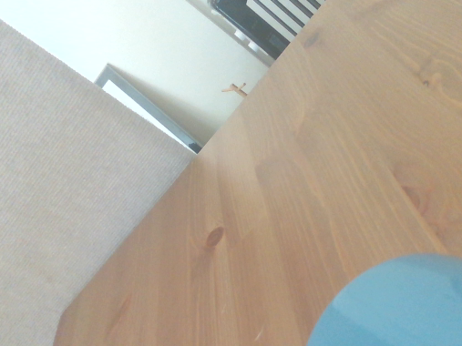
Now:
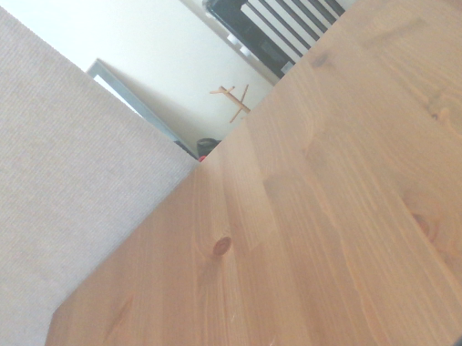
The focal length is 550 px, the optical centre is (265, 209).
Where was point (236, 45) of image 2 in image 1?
[244, 41]
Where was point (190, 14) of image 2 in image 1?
[197, 12]
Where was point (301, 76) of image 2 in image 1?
[293, 58]
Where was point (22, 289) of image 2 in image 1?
[27, 293]
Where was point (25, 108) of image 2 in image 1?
[16, 108]
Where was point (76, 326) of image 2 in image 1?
[79, 328]
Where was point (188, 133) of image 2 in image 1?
[201, 132]
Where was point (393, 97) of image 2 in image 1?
[383, 67]
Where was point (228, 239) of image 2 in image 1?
[220, 229]
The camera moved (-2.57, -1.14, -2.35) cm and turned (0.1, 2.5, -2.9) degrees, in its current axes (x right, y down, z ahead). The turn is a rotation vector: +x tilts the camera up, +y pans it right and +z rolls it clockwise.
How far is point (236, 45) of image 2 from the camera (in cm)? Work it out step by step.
Match in image 1: (244, 41)
Lens distortion: small
Corrected for the turn = (244, 41) rotated by (-0.1, -2.5, 2.9) degrees = (228, 40)
Parallax in x = 228 − 236 = -8 px, too small to triangulate
Estimated depth ≈ 193.0 cm
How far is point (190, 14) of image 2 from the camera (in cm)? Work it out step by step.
Match in image 1: (197, 12)
Lens distortion: small
Corrected for the turn = (197, 12) rotated by (-0.1, -2.5, 2.9) degrees = (183, 8)
Parallax in x = 183 − 190 = -7 px, too small to triangulate
Estimated depth ≈ 186.3 cm
